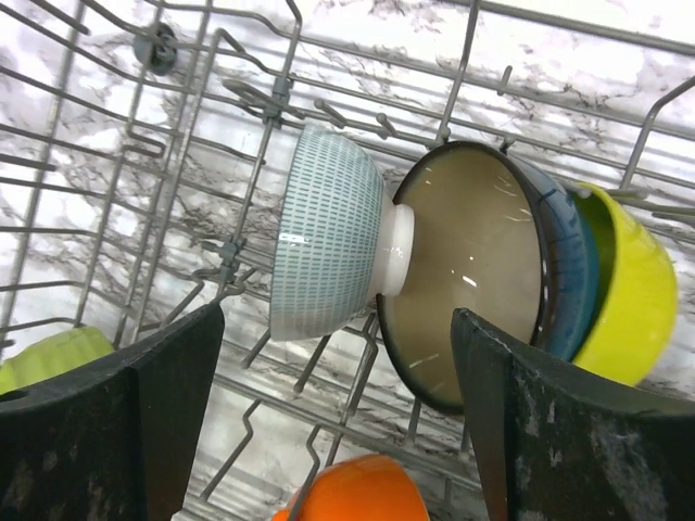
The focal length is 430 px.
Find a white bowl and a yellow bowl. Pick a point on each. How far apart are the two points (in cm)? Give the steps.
White bowl: at (343, 249), depth ~ 18.1 cm
Yellow bowl: at (635, 312), depth ~ 16.2 cm
Difference in the image plane ~ 11.5 cm
Depth difference = 18.1 - 16.2 = 1.9 cm
Straight-line distance = sqrt(difference in the image plane**2 + depth difference**2) = sqrt(11.5**2 + 1.9**2) = 11.7 cm
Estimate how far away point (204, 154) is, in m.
0.333
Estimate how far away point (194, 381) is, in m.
0.125
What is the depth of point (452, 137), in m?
0.297
